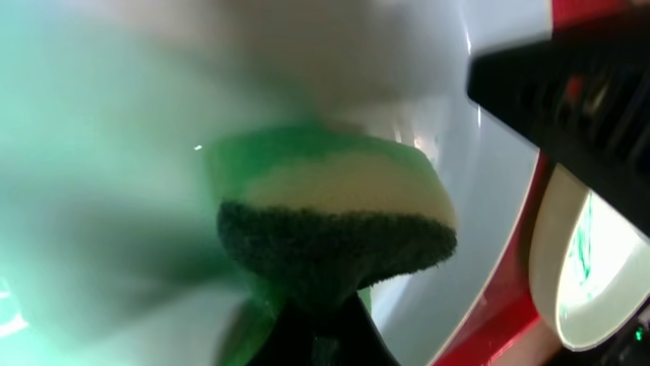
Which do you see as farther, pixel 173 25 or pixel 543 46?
pixel 543 46

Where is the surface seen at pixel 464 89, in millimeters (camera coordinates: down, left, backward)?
(-31, -46, -109)

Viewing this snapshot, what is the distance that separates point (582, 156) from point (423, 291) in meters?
0.085

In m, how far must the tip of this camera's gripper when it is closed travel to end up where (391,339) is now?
0.066

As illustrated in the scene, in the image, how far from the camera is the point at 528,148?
0.469 ft

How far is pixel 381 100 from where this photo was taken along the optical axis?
0.090m

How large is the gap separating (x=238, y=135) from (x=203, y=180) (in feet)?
0.041

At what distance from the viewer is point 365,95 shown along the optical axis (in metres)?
0.086

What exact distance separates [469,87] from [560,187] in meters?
0.096

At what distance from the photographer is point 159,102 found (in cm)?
6.2

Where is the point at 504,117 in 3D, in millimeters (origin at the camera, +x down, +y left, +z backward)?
(-20, -53, -98)

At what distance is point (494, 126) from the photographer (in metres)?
0.127

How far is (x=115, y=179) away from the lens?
0.064m

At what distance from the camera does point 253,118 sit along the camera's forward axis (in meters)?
0.073

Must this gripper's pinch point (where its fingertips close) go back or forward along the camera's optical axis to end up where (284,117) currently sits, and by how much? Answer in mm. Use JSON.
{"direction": "back", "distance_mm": 19}

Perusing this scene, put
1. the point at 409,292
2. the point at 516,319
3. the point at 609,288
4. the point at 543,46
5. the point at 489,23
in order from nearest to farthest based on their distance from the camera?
1. the point at 543,46
2. the point at 489,23
3. the point at 409,292
4. the point at 516,319
5. the point at 609,288

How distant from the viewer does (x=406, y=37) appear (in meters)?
0.087

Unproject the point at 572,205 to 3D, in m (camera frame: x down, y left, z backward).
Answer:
(0.010, -0.119, -0.157)

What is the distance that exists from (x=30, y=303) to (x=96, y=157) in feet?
0.111

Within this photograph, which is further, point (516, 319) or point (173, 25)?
point (516, 319)

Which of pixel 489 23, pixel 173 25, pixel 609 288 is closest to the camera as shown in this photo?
pixel 173 25

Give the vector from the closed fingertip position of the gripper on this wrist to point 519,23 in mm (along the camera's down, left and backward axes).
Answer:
(-88, -66, -15)

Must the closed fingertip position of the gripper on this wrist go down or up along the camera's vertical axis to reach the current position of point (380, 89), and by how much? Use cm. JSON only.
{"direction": "up", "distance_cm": 5.9}

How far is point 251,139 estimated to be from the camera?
0.244ft

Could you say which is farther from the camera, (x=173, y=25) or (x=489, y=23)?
(x=489, y=23)

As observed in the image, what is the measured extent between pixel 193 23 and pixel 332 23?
3.0 centimetres

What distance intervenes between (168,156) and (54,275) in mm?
33
